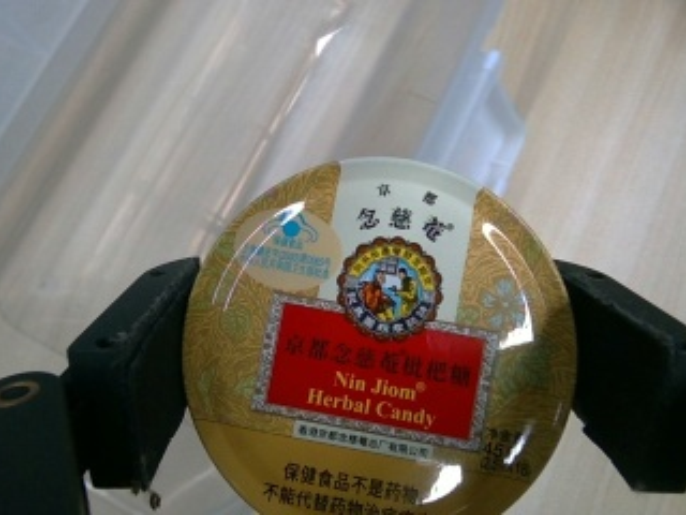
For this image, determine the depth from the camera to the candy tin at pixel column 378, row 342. Around 0.078 m.
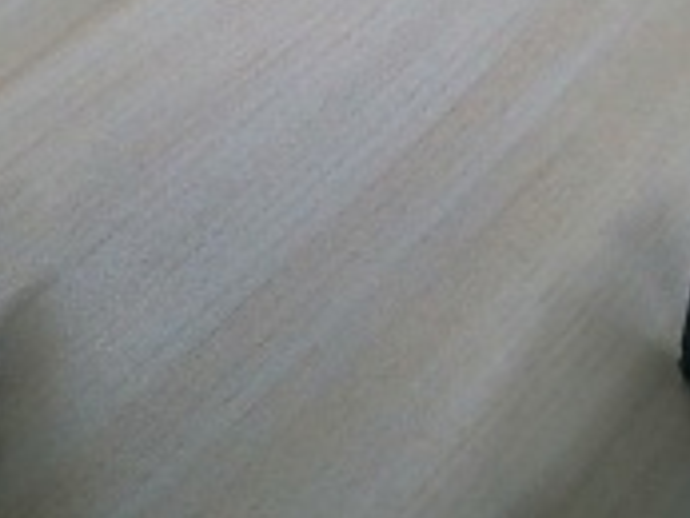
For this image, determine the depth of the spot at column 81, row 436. Around 0.101 m.
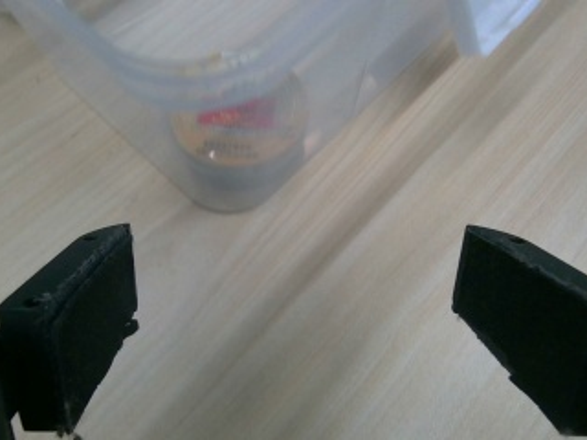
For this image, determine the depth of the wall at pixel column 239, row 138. Around 0.220 m.
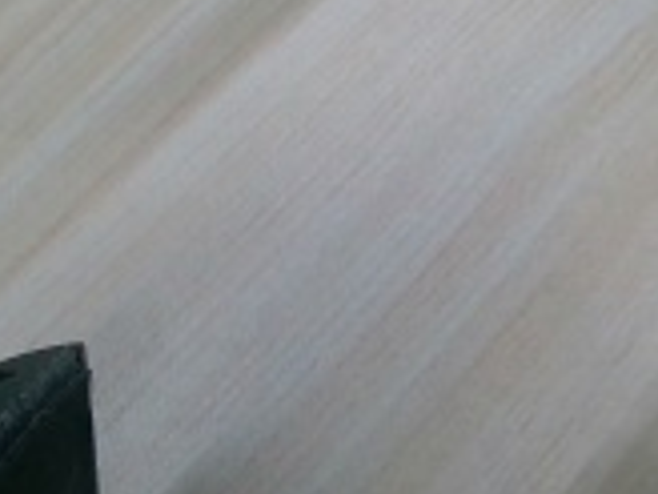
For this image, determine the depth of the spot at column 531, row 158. Around 0.136 m.
